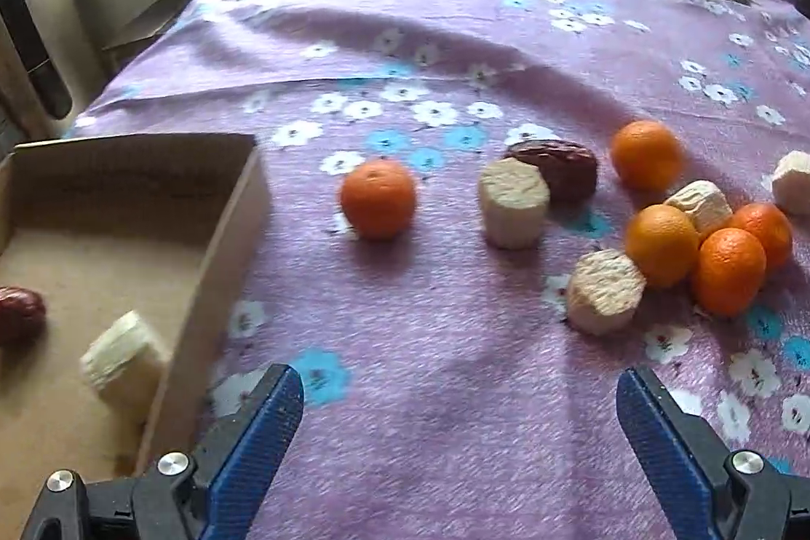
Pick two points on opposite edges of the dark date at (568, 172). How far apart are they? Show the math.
Actual size ≈ 3.8 cm
Opposite edges: (533, 138), (592, 195)
Size in the image = sqrt((592 - 533)^2 + (195 - 138)^2) = 82 px
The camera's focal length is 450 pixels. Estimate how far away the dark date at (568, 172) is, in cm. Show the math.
Distance = focal length * actual size / size in the image = 450 * 3.8 / 82 = 20.9 cm
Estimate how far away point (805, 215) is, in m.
0.205
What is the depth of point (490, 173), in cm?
17.6
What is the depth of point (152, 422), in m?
0.104
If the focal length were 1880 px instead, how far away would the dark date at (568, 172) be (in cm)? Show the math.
Distance = focal length * actual size / size in the image = 1880 * 3.8 / 82 = 87.1 cm
